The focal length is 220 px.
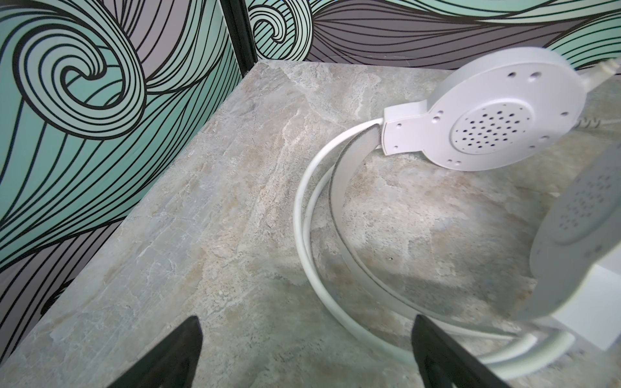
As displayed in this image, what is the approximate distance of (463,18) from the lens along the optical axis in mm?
307

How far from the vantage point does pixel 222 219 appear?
211 millimetres

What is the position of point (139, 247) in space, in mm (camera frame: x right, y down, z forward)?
(-153, 41, 200)

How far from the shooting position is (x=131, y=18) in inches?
9.60

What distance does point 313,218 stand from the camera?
202mm

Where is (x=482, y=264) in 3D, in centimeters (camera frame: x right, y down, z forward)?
(13.6, 4.6, 16.7)

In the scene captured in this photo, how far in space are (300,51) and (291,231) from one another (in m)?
0.352

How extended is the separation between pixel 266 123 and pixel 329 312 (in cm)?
23.0

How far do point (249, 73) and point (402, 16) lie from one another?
251mm

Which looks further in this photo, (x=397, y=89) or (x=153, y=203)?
(x=397, y=89)

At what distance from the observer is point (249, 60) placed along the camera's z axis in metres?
0.418

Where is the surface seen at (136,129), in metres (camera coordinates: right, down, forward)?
(-0.210, -0.081, 0.268)

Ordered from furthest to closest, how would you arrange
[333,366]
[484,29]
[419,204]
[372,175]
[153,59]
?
[484,29], [153,59], [372,175], [419,204], [333,366]

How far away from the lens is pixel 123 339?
0.518 ft

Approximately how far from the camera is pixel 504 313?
0.484 feet

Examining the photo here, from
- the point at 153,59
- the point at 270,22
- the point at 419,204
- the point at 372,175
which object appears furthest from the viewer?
the point at 270,22

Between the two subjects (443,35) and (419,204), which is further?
(443,35)

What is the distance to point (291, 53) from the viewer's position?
410 millimetres

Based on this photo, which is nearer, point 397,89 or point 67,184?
point 67,184

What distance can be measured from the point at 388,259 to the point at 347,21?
1.173ft

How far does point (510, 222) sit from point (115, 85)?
411 millimetres

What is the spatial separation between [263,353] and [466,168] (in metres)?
0.236

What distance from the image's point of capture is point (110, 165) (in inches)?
9.81
